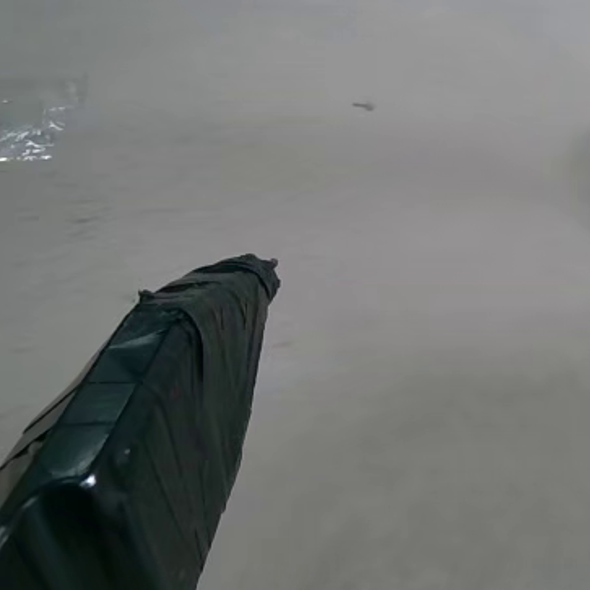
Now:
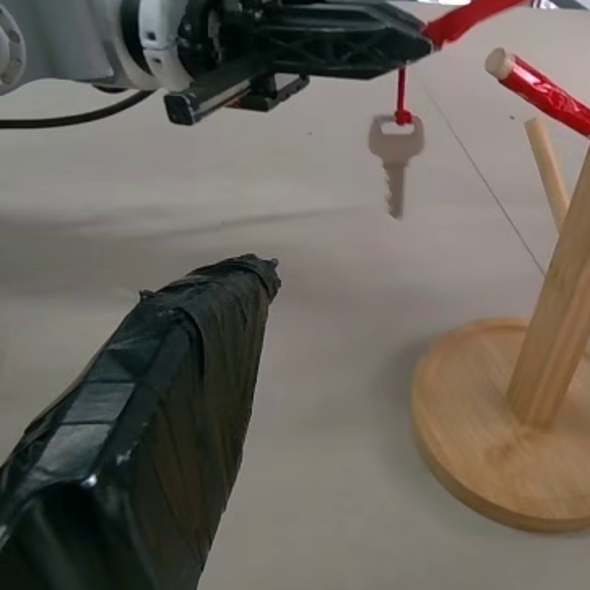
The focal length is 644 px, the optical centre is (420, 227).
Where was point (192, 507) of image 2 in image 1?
on the gripper
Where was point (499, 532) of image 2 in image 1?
out of view
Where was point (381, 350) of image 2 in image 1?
[568, 128]
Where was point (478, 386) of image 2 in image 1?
out of view
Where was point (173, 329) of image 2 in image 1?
on the gripper
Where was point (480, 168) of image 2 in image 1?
out of view
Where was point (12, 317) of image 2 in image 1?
[96, 61]
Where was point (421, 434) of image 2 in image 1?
out of view
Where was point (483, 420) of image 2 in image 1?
out of view
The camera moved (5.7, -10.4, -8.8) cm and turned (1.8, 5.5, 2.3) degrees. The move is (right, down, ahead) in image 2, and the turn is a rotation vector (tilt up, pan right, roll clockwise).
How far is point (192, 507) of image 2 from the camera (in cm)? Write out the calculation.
Match in image 1: it moves with the camera, so can't triangulate
Depth by eye ≈ 7.1 cm
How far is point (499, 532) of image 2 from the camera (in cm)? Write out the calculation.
Match in image 1: out of view, so can't triangulate
Depth by eye ≈ 28.5 cm
